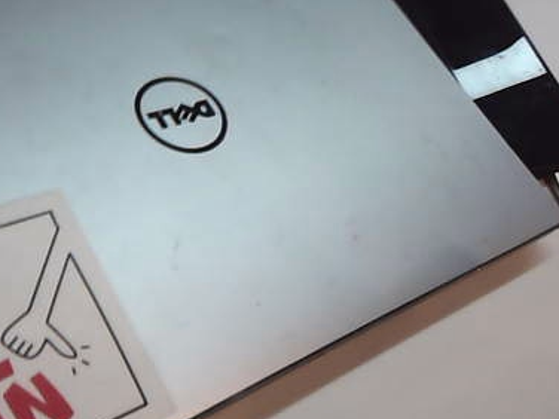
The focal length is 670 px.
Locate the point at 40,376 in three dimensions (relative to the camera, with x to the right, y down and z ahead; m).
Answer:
(-0.074, 0.052, 0.202)

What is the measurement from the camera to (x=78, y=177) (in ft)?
0.81

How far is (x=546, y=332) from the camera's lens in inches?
12.52

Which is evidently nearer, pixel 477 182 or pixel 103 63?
pixel 103 63

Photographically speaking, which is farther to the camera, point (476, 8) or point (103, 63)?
point (476, 8)

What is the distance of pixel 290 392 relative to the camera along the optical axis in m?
0.25

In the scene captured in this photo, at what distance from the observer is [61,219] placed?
0.23 m

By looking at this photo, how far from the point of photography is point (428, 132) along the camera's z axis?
33.9 cm

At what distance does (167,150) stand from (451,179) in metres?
0.14

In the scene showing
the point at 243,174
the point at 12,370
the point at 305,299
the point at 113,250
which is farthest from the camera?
the point at 243,174

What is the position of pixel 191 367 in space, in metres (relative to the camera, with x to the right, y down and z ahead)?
(-0.030, 0.053, 0.223)

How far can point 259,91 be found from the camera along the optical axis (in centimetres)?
31.0

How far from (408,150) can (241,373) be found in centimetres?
14.8

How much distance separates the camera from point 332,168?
301 millimetres

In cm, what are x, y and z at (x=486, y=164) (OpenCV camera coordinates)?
(10.1, -2.2, 34.3)

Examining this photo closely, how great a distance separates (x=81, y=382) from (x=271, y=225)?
10.0 centimetres

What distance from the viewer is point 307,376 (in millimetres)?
256

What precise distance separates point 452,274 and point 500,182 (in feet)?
0.23

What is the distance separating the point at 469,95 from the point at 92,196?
228mm

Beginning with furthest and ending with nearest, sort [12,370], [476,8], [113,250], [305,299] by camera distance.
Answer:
[476,8]
[305,299]
[113,250]
[12,370]

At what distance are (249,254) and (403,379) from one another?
8.1cm

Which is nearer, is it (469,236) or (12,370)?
(12,370)

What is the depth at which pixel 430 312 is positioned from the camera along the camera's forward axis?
11.69 inches
